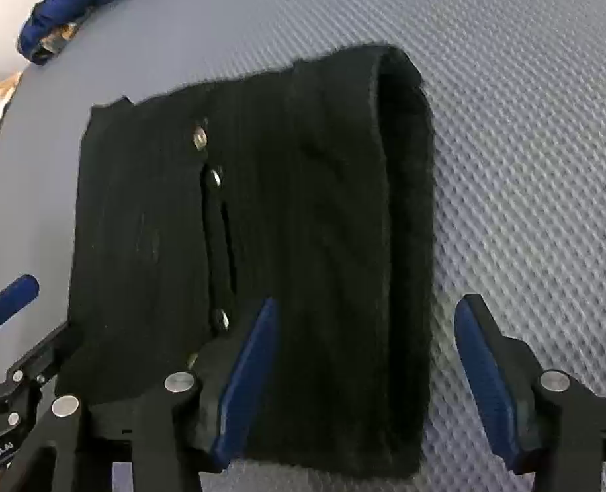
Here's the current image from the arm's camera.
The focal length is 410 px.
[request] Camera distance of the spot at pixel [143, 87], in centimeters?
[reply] 34 cm
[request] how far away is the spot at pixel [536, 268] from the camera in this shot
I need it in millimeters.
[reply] 150 mm
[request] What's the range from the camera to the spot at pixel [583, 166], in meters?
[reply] 0.15 m
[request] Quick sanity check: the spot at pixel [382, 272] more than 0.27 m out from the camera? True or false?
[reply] false
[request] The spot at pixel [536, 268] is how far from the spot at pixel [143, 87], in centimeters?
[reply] 35 cm
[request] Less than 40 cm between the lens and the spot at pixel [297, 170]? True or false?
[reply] true
